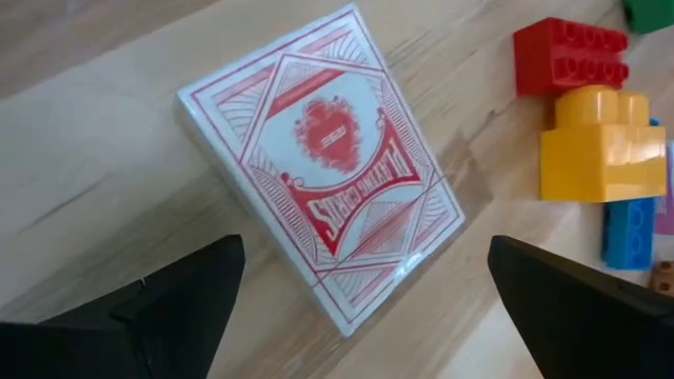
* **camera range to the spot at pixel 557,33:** 163 mm
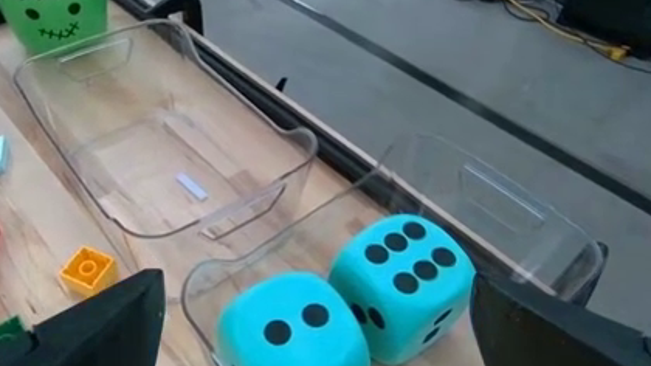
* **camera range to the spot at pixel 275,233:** 468 mm
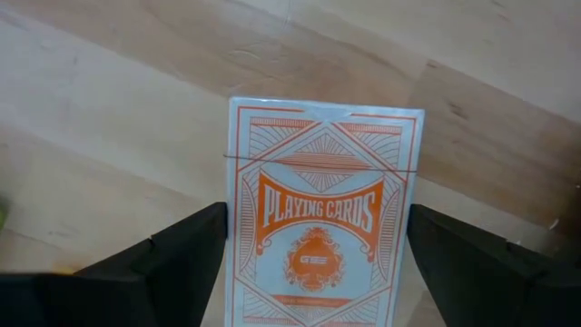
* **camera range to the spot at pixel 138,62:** 113 mm
